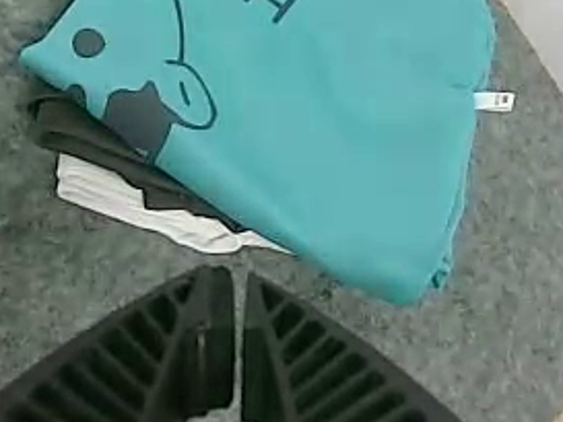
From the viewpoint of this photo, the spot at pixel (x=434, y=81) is 0.34 meters away.
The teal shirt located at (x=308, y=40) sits 0.32 meters from the camera.
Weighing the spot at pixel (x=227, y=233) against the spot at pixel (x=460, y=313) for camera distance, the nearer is the spot at pixel (x=227, y=233).
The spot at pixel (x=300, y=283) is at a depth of 0.35 meters.
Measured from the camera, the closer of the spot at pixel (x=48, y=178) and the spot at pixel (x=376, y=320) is the spot at pixel (x=48, y=178).
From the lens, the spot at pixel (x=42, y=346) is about 0.29 meters away.
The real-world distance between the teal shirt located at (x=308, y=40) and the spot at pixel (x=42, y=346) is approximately 0.14 meters.
